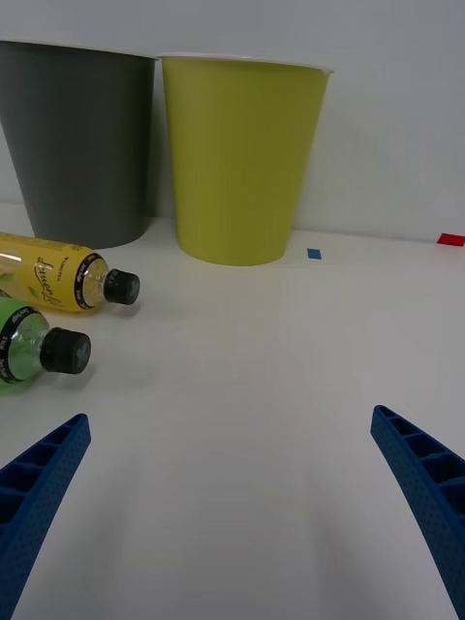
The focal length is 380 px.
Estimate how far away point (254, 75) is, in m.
0.369
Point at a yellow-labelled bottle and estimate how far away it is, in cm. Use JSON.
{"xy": [56, 271], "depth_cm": 33.7}
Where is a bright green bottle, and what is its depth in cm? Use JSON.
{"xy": [26, 349], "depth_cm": 25.7}
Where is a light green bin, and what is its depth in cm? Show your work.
Location: (242, 159)
Endpoints: (234, 265), (245, 61)
Size in the image = √((245 − 234)² + (265 − 61)²) = 204 px
Real size ≈ 22.7 cm
Distance from the camera = focal length × real size / size in the image = 380 × 22.7 / 204 = 42.3 cm
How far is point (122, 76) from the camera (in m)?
0.410
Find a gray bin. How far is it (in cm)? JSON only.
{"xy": [80, 145], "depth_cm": 43.2}
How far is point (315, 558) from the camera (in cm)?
19.4
